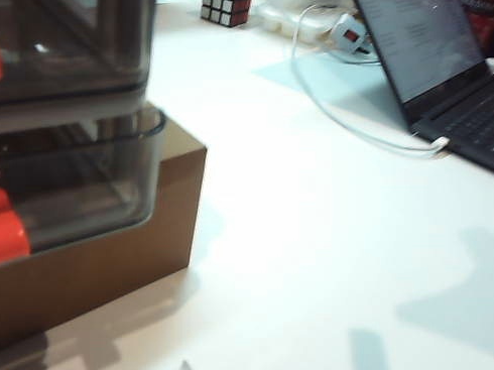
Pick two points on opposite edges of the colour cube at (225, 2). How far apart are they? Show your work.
Actual size ≈ 7.8 cm
Edge pixels: (203, 0), (249, 6)
Size in pixels = √((249 − 203)² + (6 − 0)²) = 46 px
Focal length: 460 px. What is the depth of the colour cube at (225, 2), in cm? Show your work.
Depth = focal length × actual size / size in pixels = 460 × 7.8 / 46 = 78.0 cm
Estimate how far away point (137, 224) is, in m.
0.20
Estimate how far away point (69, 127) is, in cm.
16.3
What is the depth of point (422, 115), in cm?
54.4
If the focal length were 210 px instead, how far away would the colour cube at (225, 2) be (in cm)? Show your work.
Depth = focal length × actual size / size in pixels = 210 × 7.8 / 46 = 35.6 cm
